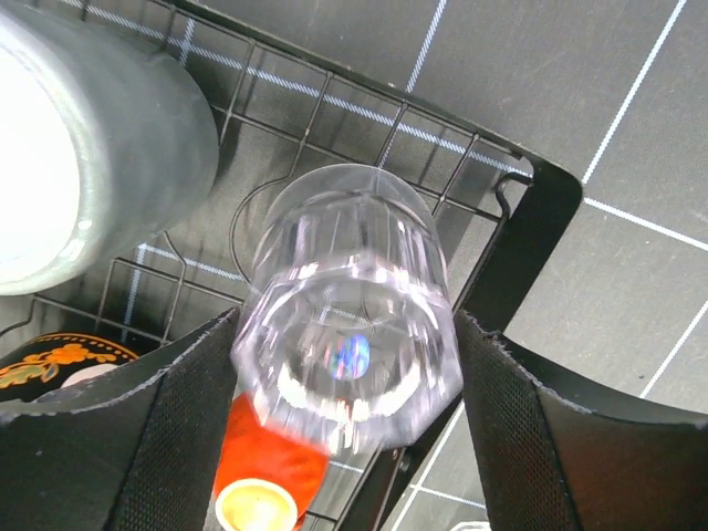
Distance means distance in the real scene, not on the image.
Distance (the point at [465, 200], the point at [647, 122]) - 3.9 in
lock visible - no
farther one between the point at [590, 61] and the rack near [532, 221] - the point at [590, 61]
